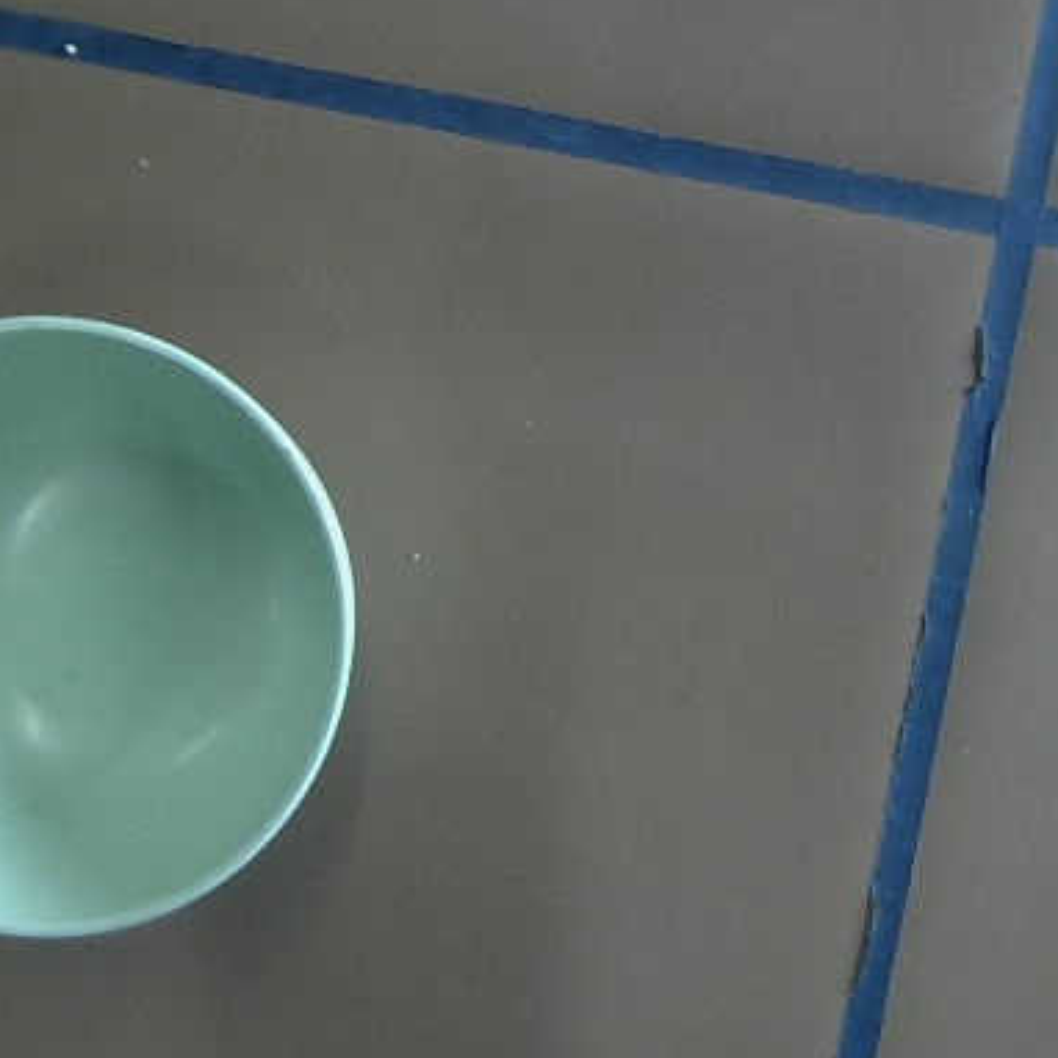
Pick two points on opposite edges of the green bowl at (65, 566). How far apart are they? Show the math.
True span ≈ 13.5 cm
Edges: (63, 319), (63, 934)
Apparent span = 934 - 319 = 615 px
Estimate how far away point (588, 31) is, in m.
0.331
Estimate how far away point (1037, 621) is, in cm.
33.2
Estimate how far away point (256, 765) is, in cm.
30.1
